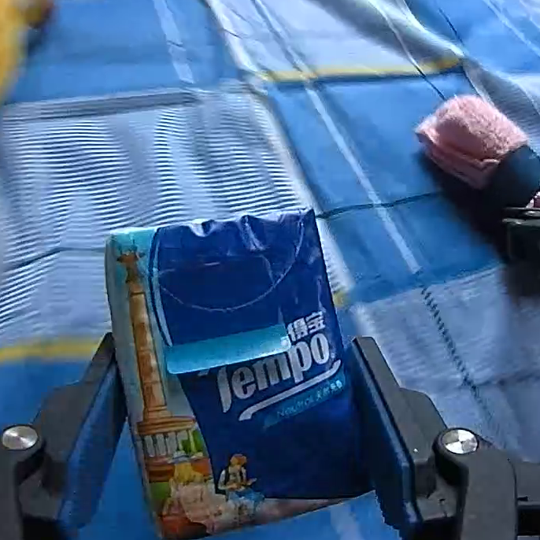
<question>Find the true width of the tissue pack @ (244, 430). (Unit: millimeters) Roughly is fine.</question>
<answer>Around 46 mm</answer>
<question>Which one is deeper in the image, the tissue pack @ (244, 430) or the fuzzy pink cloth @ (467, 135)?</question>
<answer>The fuzzy pink cloth</answer>
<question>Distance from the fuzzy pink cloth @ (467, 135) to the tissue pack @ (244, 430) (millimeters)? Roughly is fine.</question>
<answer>Around 223 mm</answer>
